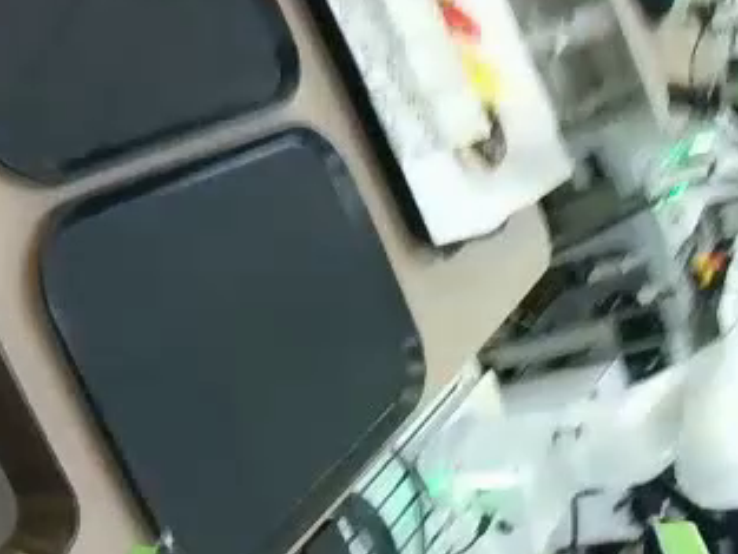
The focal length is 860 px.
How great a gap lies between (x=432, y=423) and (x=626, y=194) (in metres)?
1.693

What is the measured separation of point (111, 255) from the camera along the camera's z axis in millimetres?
506

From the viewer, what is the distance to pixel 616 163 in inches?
99.53

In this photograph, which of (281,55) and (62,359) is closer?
(62,359)

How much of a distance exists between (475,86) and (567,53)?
186.0 centimetres

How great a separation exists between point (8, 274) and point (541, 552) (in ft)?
2.729

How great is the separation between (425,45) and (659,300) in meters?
1.951

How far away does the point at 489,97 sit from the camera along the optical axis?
910 mm

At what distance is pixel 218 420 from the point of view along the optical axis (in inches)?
21.33

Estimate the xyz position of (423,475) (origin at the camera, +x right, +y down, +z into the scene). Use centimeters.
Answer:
(6.6, 23.7, 100.7)

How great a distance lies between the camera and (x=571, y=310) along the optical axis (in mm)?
2726

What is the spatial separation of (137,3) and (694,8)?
2.638 metres

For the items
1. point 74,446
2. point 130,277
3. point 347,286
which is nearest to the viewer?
point 74,446

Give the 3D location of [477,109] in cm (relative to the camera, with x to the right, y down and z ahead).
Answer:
(11.3, -17.4, 87.6)

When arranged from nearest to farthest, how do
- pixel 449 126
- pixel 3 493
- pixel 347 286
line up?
pixel 3 493
pixel 347 286
pixel 449 126

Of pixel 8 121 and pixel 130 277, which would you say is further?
pixel 130 277

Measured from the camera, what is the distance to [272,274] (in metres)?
0.625

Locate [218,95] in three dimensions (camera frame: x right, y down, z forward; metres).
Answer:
(-0.112, -0.136, 0.623)

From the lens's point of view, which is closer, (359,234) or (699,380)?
(359,234)

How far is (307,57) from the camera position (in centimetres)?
73.9

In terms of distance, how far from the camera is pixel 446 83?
844 millimetres

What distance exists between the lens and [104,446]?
0.467 m

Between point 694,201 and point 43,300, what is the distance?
2.544 metres
